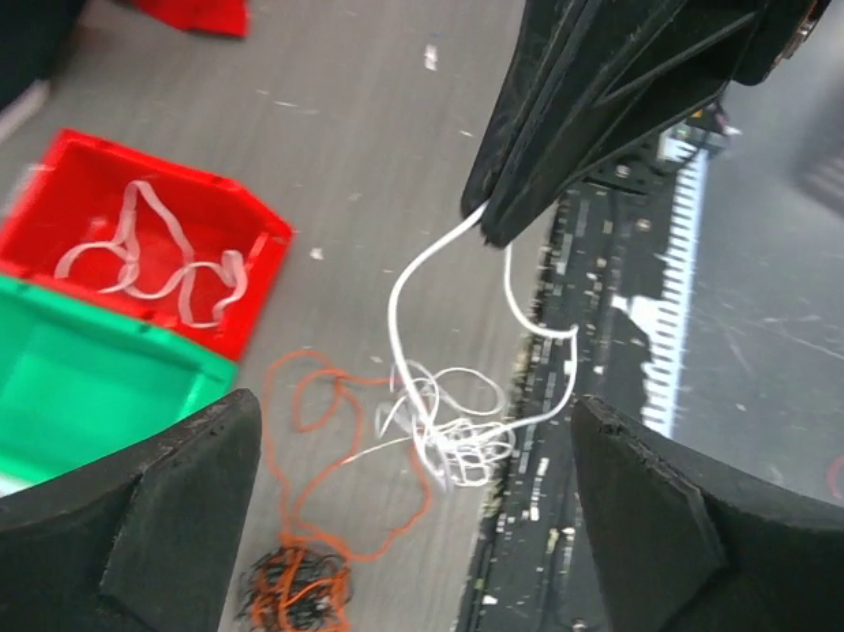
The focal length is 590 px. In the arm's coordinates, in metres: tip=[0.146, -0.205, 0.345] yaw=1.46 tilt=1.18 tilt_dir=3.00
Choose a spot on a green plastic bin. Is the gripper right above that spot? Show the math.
Green plastic bin: at (51, 380)
Where the gripper would land: (390, 478)
Offset right in the picture ≈ -0.268 m
Offset up in the picture ≈ 0.073 m
Picture right, in the arm's axes = (cos(yaw), sin(yaw)) = (cos(1.46), sin(1.46)) = (0.111, 0.994)
Picture up, in the arm's axes = (-sin(yaw), cos(yaw)) = (-0.994, 0.111)
Move = offset right * picture right + offset up * picture up = -0.268 * (0.111, 0.994) + 0.073 * (-0.994, 0.111) = (-0.102, -0.258) m
Target = tip + move = (0.146, -0.205) + (-0.102, -0.258) = (0.044, -0.463) m
Length of the move = sqrt((-0.102)^2 + (-0.258)^2) = 0.277 m
Lined up (within 0.02 m)? 0.277 >= 0.02, so no
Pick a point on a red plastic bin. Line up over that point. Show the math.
Red plastic bin: at (63, 217)
Where the gripper would land: (390, 478)
Offset right in the picture ≈ -0.259 m
Offset up in the picture ≈ 0.195 m
Picture right, in the arm's axes = (cos(yaw), sin(yaw)) = (cos(1.46), sin(1.46)) = (0.111, 0.994)
Picture up, in the arm's axes = (-sin(yaw), cos(yaw)) = (-0.994, 0.111)
Move = offset right * picture right + offset up * picture up = -0.259 * (0.111, 0.994) + 0.195 * (-0.994, 0.111) = (-0.223, -0.236) m
Target = tip + move = (0.146, -0.205) + (-0.223, -0.236) = (-0.077, -0.441) m
Length of the move = sqrt((-0.223)^2 + (-0.236)^2) = 0.325 m
Lined up to begin with (within 0.02 m)? 0.325 >= 0.02, so no
